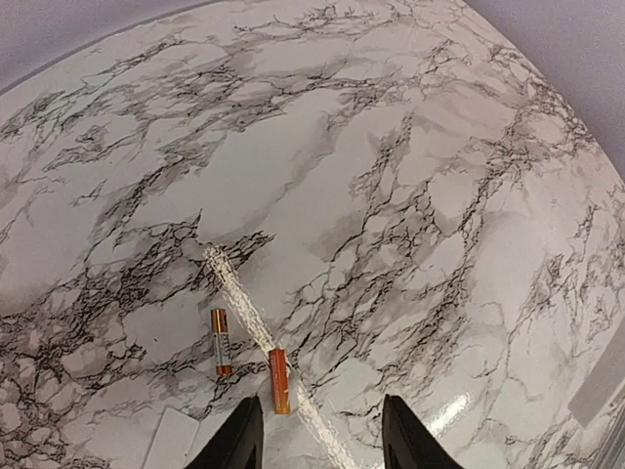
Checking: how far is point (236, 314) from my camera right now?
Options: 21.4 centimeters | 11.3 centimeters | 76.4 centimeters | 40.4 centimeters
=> 21.4 centimeters
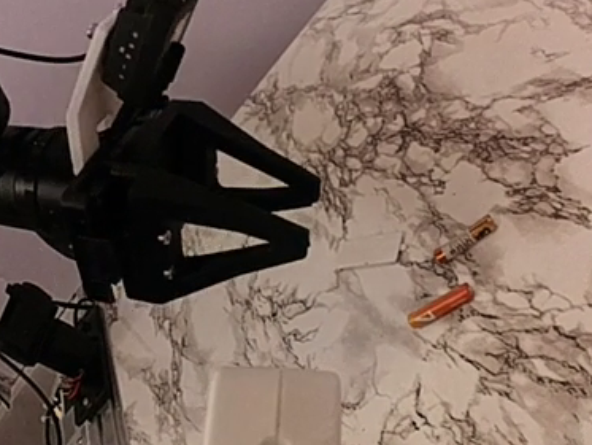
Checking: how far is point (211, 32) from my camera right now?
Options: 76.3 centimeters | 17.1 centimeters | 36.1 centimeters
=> 76.3 centimeters
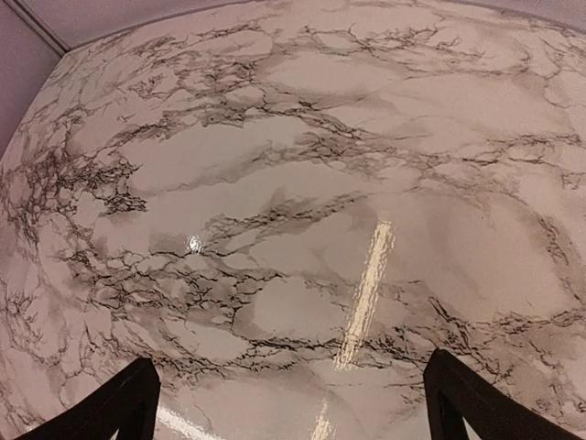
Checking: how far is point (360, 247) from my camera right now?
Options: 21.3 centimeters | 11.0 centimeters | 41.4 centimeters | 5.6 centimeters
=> 21.3 centimeters
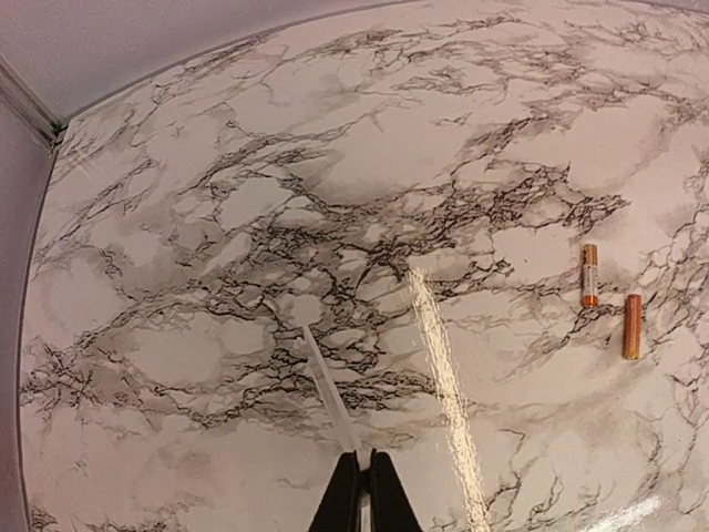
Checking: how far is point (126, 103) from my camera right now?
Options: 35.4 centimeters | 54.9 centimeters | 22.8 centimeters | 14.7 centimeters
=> 35.4 centimeters
